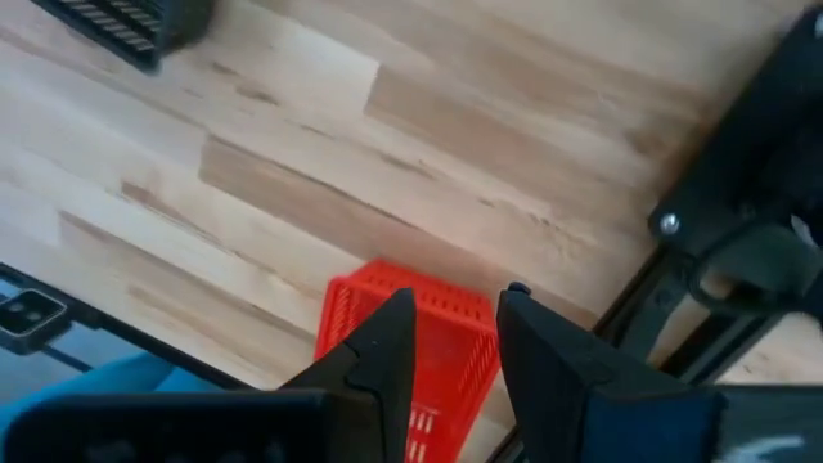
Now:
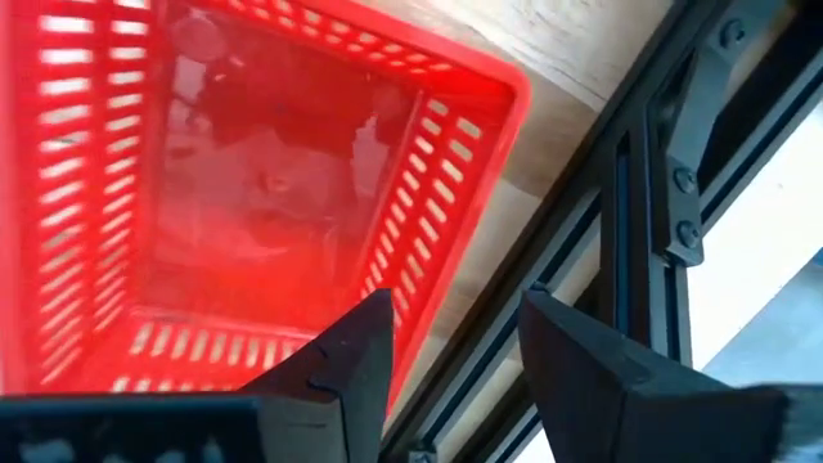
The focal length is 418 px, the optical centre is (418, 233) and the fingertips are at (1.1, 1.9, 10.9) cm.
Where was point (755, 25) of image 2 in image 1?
[679, 294]
